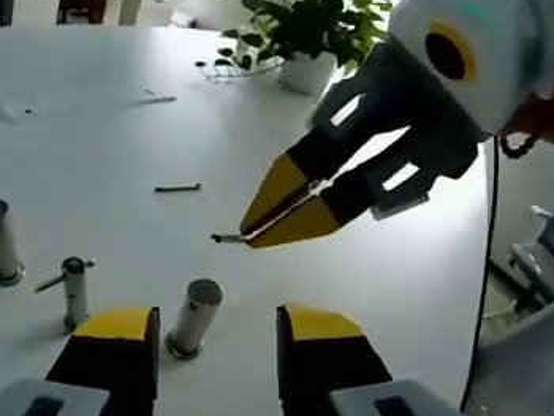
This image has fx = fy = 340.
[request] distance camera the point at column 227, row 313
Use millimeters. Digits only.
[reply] 247
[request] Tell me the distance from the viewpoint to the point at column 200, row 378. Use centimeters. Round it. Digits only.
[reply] 20
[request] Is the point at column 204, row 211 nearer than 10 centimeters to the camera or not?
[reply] no
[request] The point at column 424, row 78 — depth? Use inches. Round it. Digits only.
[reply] 6
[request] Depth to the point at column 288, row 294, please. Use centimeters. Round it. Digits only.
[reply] 29
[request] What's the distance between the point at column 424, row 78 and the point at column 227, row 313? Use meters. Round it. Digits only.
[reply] 0.21
